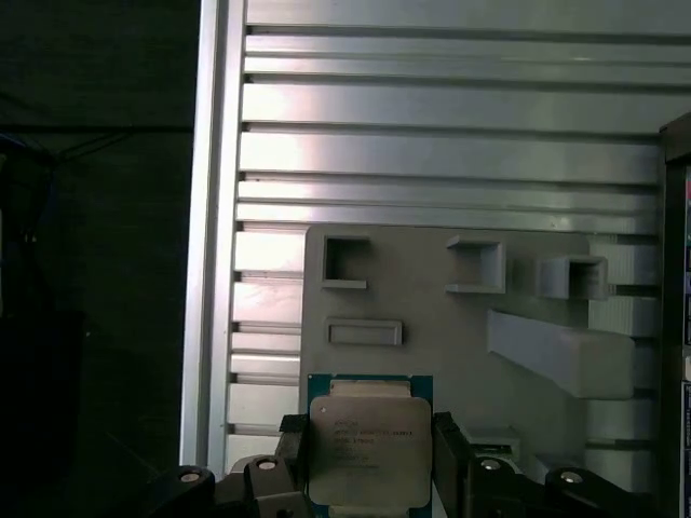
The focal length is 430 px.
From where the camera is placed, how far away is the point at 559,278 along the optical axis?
291 millimetres

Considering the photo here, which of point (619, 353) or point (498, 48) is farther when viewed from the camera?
point (498, 48)

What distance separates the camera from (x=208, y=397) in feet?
1.11

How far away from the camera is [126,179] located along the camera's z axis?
3.972 feet

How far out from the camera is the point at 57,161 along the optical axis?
111.3 centimetres

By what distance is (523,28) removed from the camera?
339 millimetres

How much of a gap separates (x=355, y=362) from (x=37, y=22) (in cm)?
150.8

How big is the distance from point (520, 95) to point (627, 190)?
0.11m

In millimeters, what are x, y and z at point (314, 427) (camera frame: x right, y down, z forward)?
(-10, 58, 150)

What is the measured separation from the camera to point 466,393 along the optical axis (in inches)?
12.75

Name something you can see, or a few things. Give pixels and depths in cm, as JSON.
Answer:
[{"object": "fixture", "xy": [432, 336], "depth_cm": 32.6}, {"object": "cpu", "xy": [369, 433], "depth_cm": 14.9}]

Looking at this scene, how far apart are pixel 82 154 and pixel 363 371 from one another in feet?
3.74

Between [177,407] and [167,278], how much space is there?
1.165 ft

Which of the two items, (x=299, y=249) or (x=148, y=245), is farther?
(x=148, y=245)

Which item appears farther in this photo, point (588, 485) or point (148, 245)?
point (148, 245)

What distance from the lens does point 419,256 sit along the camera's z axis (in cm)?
32.8

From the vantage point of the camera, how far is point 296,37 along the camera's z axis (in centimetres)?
34.4

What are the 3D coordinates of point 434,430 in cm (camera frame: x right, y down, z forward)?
(3.2, 5.8, 14.8)
